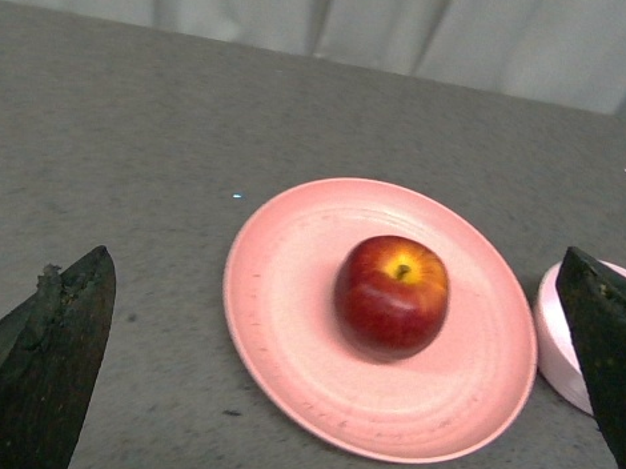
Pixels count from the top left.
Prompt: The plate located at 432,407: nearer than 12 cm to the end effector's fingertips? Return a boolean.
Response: False

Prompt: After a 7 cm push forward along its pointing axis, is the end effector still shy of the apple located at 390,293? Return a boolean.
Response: True

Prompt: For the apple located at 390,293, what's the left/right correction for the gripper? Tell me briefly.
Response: Best guess: 5.8 cm to the right.

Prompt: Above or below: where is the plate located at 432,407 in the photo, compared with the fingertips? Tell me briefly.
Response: In the photo, the plate located at 432,407 is below the fingertips.

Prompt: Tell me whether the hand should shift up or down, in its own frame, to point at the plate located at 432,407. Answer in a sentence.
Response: Shift down.

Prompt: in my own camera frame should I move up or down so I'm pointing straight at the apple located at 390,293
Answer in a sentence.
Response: The gripper should go down.

